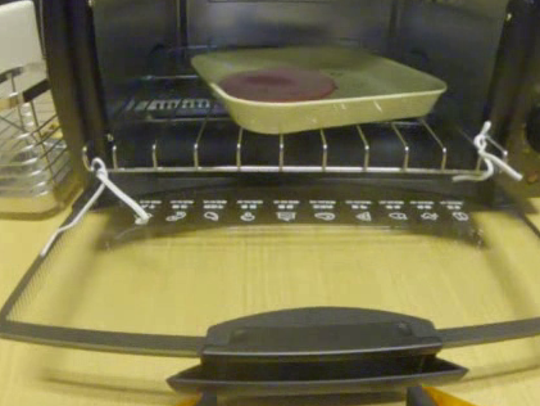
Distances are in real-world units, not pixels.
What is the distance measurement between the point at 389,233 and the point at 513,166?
0.107 meters

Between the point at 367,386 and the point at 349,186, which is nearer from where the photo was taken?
the point at 367,386

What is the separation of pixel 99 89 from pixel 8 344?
0.186 m

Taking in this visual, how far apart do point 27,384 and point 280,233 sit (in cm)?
18.9

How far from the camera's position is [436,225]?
0.892 ft

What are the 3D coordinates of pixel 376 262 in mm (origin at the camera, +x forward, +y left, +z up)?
(245, -66, -42)

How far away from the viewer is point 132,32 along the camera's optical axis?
0.286m

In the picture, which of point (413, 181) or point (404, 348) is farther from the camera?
point (413, 181)

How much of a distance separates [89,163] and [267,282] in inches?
5.88

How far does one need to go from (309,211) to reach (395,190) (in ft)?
0.213

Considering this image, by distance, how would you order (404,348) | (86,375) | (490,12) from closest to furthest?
(404,348) → (86,375) → (490,12)

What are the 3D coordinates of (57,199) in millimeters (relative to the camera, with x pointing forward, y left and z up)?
(290, 166, 4)

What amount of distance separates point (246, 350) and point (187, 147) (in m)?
0.178

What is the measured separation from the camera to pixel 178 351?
0.146 metres

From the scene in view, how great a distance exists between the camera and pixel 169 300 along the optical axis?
0.222m

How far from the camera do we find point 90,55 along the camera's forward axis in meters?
0.223

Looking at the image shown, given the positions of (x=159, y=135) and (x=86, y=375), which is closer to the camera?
(x=86, y=375)

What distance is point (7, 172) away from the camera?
27.5cm

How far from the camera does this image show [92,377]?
0.176 metres

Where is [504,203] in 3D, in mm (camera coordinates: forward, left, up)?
(285, -184, 1)

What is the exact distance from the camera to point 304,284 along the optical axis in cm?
23.1

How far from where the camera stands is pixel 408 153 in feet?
0.877

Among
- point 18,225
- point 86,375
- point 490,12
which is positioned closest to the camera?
point 86,375
